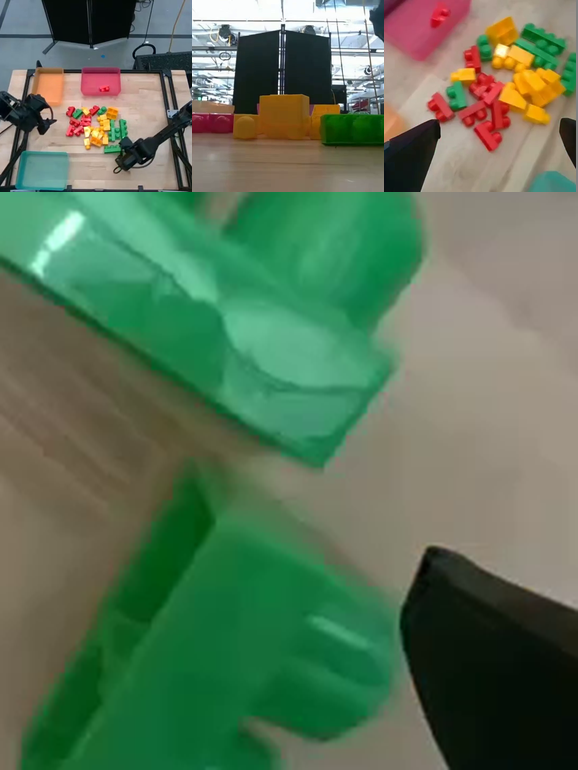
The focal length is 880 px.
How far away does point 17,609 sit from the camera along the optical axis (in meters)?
0.150

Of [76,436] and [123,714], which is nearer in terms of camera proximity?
[123,714]

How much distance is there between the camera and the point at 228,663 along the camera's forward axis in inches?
4.35

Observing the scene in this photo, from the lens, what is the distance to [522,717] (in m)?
0.092

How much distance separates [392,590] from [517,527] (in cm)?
2.2

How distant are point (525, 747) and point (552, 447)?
7.1 centimetres

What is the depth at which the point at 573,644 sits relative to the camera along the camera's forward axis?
8.8 centimetres

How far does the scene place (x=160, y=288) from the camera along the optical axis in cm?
10.5

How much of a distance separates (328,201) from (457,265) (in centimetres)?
3.4

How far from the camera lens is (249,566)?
0.107 m

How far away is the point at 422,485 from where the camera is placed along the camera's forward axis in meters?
0.152

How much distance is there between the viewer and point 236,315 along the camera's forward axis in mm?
106

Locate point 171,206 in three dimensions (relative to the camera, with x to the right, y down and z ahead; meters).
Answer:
(-0.014, -0.033, 0.104)

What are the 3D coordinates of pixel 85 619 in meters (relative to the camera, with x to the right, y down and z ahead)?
(-0.036, 0.025, 0.152)

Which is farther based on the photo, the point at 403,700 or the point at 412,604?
the point at 403,700

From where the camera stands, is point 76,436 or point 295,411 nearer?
point 295,411

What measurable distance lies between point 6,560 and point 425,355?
7.7 cm

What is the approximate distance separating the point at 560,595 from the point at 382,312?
62 millimetres

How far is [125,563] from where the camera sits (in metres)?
0.148

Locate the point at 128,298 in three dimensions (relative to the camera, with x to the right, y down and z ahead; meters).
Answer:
(-0.020, -0.022, 0.105)

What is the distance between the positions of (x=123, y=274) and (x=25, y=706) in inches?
3.46
